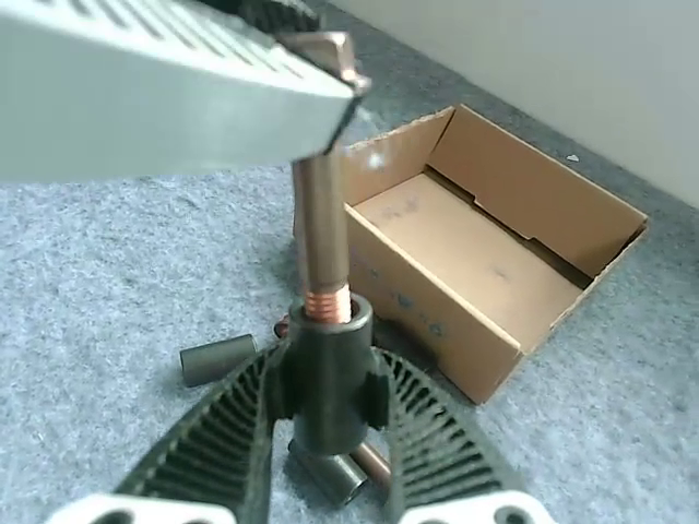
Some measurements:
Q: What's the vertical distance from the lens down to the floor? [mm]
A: 219
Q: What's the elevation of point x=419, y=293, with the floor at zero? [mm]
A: 41
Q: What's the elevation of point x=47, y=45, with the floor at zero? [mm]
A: 196
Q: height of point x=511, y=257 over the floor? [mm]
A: 0
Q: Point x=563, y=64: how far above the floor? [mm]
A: 55
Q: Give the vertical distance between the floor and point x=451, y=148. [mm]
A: 27
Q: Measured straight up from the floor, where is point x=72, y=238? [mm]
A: 0
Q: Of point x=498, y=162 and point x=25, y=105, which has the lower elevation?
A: point x=498, y=162
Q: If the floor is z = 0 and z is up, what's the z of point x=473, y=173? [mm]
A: 21
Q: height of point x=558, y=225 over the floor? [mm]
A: 24
